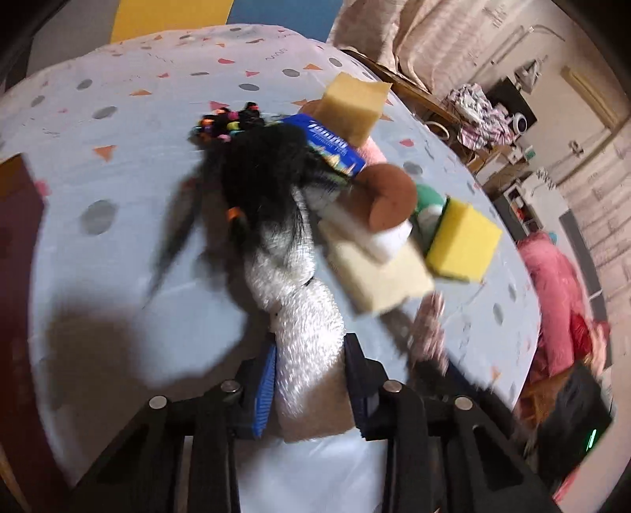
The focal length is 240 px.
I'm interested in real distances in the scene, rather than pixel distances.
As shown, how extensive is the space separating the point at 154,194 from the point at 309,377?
15.1 centimetres

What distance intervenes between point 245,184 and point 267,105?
0.195 metres

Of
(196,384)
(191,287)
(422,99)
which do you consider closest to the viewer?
(196,384)

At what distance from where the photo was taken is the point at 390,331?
16.4 cm

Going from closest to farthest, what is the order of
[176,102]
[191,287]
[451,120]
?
[191,287], [176,102], [451,120]

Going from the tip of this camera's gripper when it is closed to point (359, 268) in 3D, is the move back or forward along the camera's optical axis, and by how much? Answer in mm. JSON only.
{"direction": "forward", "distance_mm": 31}

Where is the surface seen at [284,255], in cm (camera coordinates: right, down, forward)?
(-1.2, -0.9, 11.6)

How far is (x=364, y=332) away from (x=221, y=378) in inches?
3.74

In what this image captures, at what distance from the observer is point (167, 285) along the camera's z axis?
0.117 metres

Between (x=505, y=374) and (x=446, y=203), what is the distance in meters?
0.219

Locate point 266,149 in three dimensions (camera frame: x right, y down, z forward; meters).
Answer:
(-0.023, -0.068, 0.116)

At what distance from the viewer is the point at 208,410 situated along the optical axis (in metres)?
0.062

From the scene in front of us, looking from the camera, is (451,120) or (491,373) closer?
(491,373)

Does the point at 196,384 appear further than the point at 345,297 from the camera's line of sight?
No

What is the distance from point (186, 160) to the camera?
0.516 ft

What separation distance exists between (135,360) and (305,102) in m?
0.348

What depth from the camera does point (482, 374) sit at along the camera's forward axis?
18.6 centimetres

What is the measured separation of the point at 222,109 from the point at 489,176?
2.493 metres

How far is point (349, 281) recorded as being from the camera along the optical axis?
0.161 metres

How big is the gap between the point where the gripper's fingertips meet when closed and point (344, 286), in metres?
0.050

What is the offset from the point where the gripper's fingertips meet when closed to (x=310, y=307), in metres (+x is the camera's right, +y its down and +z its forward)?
(0.000, -0.020, -0.019)

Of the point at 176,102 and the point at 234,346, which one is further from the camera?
the point at 176,102

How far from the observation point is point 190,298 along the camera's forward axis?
0.120 m

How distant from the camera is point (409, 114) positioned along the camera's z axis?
0.423 metres

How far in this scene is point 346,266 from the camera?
161mm

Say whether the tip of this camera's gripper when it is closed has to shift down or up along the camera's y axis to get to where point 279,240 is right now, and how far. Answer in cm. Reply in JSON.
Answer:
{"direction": "up", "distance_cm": 5.2}

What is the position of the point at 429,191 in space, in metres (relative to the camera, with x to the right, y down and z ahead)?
(0.139, -0.097, 0.245)
